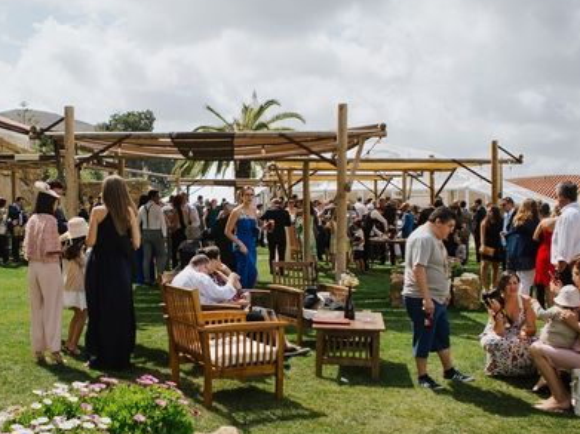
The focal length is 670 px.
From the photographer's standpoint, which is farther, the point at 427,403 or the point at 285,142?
the point at 285,142

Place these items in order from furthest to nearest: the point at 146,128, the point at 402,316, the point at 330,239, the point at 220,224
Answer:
the point at 146,128 → the point at 330,239 → the point at 220,224 → the point at 402,316

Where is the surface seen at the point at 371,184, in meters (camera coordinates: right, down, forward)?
(3.84, -1.54, 32.53)

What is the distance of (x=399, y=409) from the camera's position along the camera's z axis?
5445 mm

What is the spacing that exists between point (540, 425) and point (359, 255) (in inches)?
438

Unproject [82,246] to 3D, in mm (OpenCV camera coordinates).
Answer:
(-2208, 315, 6914)

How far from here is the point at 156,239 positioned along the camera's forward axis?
39.5 ft

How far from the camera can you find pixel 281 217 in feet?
41.5

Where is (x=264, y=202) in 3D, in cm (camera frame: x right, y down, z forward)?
(-107, -61, 2780)

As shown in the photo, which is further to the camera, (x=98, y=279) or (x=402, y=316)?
(x=402, y=316)

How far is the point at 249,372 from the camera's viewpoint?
531 cm

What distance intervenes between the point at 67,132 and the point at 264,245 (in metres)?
15.1

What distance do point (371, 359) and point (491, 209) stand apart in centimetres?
599

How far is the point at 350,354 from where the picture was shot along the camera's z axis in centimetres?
682

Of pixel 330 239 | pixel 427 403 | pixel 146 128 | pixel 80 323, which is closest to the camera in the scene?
pixel 427 403

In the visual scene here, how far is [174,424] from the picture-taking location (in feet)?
10.6

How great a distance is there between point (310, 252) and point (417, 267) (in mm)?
9616

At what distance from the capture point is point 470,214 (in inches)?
735

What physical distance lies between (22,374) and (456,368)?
13.8 feet

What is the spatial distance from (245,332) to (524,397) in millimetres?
2487

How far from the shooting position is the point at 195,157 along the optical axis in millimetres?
12736

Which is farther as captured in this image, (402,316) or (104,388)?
(402,316)

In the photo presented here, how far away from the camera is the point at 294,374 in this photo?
6429 mm
